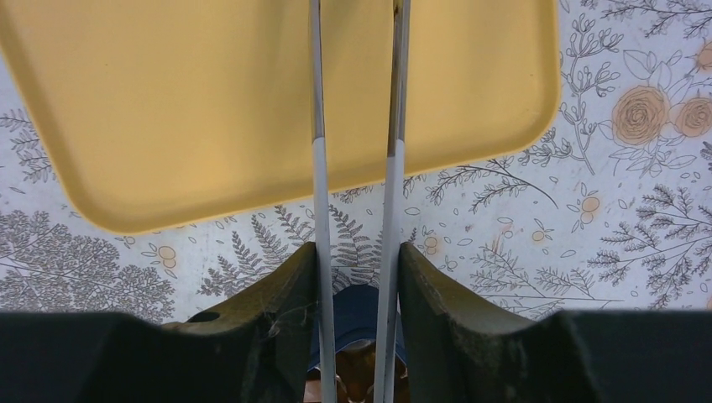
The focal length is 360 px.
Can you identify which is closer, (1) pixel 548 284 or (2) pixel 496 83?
(2) pixel 496 83

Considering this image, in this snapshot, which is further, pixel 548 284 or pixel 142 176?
pixel 548 284

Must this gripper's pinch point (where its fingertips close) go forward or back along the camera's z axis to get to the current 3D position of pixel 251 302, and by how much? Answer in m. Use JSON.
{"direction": "back", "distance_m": 0.065}

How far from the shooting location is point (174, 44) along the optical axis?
21.0cm

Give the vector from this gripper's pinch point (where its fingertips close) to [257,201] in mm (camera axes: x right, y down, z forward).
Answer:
(-65, -21, 83)

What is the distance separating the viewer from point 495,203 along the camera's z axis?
0.252 meters

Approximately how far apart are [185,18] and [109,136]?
8.6 centimetres

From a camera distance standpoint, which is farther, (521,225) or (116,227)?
(521,225)

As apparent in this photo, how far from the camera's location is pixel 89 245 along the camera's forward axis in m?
0.241

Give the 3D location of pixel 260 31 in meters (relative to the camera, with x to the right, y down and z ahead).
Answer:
(-0.058, -0.102, 0.211)

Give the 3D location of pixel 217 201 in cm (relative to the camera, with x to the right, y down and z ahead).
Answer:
(-9.2, -0.3, 23.5)

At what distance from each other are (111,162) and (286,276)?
187 millimetres

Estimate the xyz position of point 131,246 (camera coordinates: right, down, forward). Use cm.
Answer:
(-15.4, 2.7, 24.3)

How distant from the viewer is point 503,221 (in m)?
0.256

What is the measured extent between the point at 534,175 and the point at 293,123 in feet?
0.542

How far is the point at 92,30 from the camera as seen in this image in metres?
0.205

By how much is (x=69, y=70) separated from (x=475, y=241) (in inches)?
10.91

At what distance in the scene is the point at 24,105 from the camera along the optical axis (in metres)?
0.203

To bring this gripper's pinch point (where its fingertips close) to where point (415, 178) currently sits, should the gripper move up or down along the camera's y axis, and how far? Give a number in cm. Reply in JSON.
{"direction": "up", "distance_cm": 3.6}

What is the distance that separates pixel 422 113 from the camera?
9.04 inches

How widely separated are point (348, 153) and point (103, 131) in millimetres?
151

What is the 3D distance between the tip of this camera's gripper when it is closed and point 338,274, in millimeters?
115

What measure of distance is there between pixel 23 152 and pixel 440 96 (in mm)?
261

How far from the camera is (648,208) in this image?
260mm

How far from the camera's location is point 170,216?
234 millimetres
